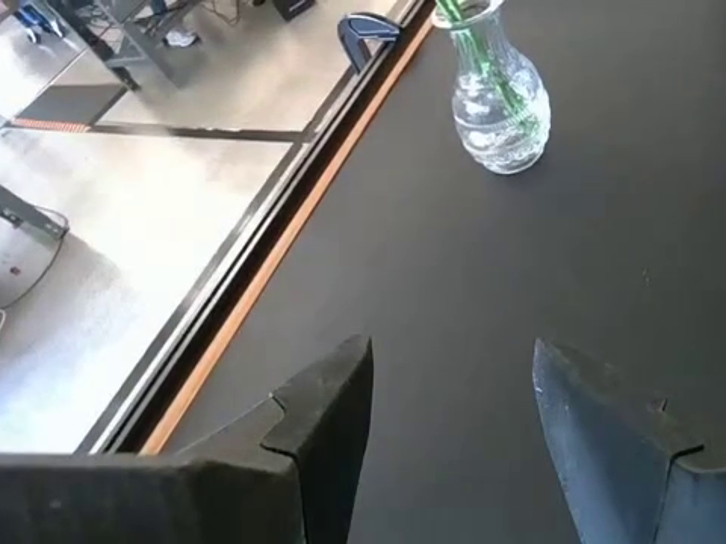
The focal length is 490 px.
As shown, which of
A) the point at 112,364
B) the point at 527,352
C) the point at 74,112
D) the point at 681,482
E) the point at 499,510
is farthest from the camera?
the point at 74,112

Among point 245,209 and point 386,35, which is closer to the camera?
point 386,35

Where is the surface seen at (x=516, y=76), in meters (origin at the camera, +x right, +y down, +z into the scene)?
(0.110, -0.140, 0.340)

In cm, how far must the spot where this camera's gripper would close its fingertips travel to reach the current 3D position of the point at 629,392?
4.0

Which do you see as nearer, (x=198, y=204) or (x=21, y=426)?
(x=21, y=426)

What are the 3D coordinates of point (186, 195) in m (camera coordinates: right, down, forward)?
(-0.852, -0.374, 2.498)

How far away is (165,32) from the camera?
3.324 meters

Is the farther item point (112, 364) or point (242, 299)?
point (112, 364)

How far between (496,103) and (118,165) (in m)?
3.162

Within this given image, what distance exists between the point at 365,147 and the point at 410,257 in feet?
0.553

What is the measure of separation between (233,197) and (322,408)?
2.319 m

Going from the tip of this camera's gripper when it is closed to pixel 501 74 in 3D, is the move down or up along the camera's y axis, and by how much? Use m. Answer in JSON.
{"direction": "up", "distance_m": 0.159}

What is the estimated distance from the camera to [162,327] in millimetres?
1982

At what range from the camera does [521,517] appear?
249 mm

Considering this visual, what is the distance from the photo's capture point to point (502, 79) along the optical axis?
337mm

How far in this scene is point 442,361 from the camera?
0.324 m

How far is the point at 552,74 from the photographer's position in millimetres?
434

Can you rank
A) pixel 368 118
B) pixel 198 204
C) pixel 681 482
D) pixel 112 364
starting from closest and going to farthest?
1. pixel 681 482
2. pixel 368 118
3. pixel 112 364
4. pixel 198 204

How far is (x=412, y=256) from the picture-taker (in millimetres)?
391

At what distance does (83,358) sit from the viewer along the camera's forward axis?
2.102 meters

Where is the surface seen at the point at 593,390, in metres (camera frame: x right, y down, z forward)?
(0.037, 0.019, 0.074)

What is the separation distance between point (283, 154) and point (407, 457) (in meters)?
2.133

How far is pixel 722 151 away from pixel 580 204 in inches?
3.92

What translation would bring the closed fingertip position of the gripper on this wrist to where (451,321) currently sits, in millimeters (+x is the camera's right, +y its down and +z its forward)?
(41, 14, 231)

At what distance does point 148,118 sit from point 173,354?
3.247m

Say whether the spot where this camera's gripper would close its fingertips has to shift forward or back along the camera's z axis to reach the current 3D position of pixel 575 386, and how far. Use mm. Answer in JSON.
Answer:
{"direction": "back", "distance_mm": 28}

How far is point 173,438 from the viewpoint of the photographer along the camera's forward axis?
0.402 m
